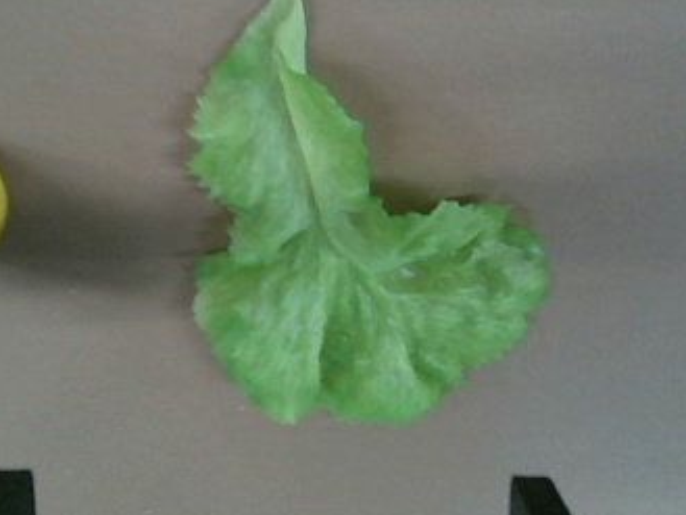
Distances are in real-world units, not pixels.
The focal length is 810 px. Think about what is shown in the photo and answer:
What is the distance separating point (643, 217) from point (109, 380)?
0.210 metres

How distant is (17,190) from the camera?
0.270 metres

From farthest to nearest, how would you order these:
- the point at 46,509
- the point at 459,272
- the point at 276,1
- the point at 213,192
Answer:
the point at 46,509
the point at 459,272
the point at 213,192
the point at 276,1

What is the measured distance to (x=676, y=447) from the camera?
1.158ft

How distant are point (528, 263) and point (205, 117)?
123 mm

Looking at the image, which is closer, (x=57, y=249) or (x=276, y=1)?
(x=276, y=1)

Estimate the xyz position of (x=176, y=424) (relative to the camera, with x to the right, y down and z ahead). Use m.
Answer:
(-0.068, 0.067, 0.332)

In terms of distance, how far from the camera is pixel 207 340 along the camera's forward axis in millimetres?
309

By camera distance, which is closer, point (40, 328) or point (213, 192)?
point (213, 192)

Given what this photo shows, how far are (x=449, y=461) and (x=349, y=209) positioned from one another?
14.6 centimetres

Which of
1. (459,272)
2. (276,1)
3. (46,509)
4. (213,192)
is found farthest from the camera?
(46,509)

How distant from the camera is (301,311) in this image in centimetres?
28.0

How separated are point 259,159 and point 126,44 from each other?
2.15 inches

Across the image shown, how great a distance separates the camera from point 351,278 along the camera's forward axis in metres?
0.285

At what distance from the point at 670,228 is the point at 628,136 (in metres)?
0.043

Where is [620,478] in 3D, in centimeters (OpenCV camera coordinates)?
(12.1, 9.6, 36.2)

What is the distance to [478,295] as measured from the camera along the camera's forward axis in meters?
0.290

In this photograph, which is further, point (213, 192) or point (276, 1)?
point (213, 192)

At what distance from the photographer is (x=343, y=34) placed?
0.810ft

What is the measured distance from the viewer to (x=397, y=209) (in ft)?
0.925

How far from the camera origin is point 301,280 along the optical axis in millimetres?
278

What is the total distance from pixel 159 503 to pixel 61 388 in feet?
0.242

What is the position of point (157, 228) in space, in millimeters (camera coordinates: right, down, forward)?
(-65, -11, 281)
